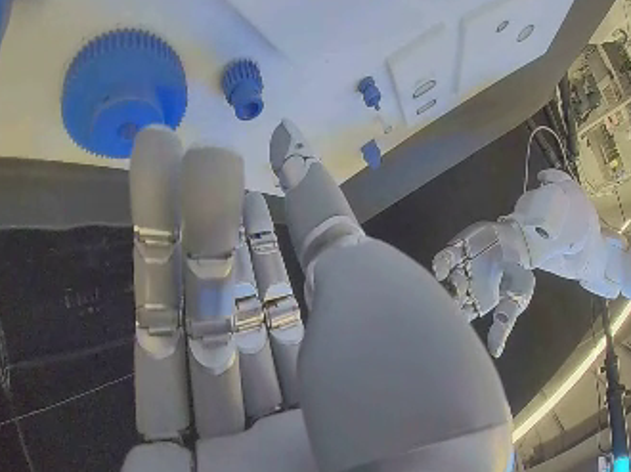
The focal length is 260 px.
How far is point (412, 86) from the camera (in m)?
0.203
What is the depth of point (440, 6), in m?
0.133
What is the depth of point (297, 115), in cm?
18.6
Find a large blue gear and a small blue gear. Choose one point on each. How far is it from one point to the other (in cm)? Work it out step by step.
Large blue gear: at (125, 86), depth ≈ 7.5 cm
Small blue gear: at (241, 83), depth ≈ 11.6 cm
Offset across the image ≈ 4.0 cm
Depth offset = 11.6 - 7.5 = 4.1 cm
Total distance = √(offset across the image² + depth offset²) = √(4.0² + 4.1²) = 5.7 cm
